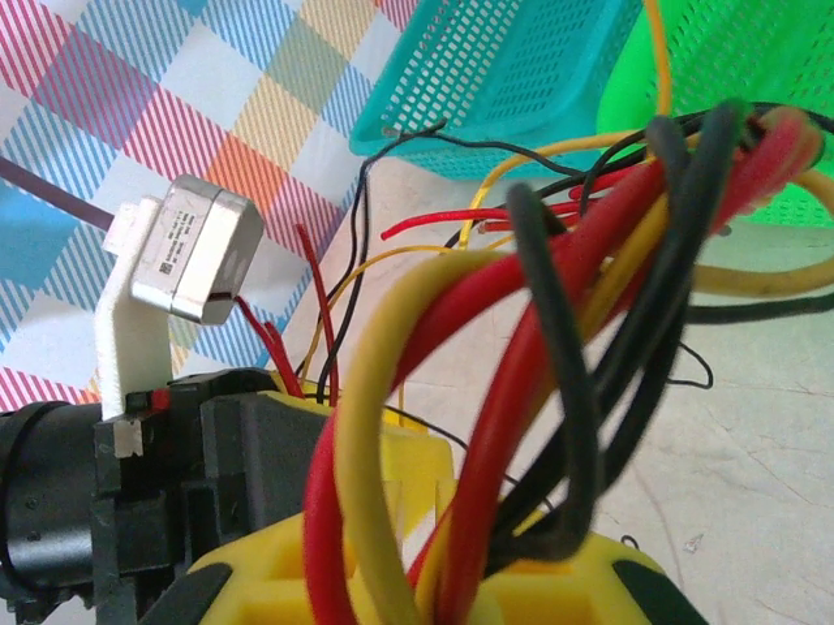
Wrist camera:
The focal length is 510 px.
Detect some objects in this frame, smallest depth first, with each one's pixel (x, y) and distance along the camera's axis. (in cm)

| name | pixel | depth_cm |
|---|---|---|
| green plastic basket | [782, 51] | 31.4 |
| teal plastic basket | [527, 73] | 50.6 |
| colorful checkered cloth | [107, 102] | 54.1 |

